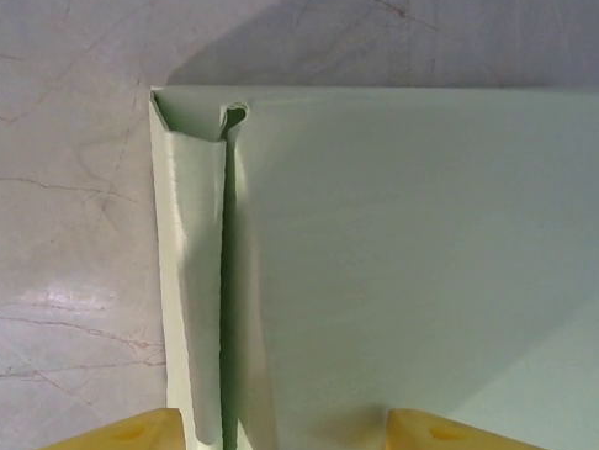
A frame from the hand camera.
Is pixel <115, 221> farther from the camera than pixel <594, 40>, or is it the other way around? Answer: Pixel <594, 40>.
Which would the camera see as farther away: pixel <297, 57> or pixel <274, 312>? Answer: Pixel <297, 57>.
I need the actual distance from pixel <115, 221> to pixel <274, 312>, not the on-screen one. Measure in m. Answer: 0.047 m.
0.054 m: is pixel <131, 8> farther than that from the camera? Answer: Yes.
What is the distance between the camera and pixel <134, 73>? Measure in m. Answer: 0.101 m.
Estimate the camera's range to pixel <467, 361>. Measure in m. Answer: 0.113 m.
